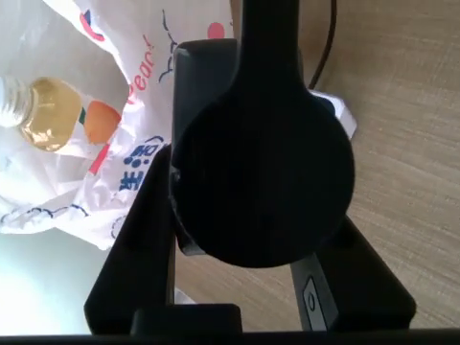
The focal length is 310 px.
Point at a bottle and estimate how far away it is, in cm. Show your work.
Pixel: (65, 123)
Edge pixels: (31, 143), (63, 81)
Span in pixels = sqrt((63 - 31)^2 + (143 - 81)^2) = 70 px
Physical span ≈ 6.0 cm
Depth = focal length * physical span / span in pixels = 310 * 6.0 / 70 = 26.6 cm
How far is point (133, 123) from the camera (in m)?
0.232
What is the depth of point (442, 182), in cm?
22.8
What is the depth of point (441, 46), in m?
0.242
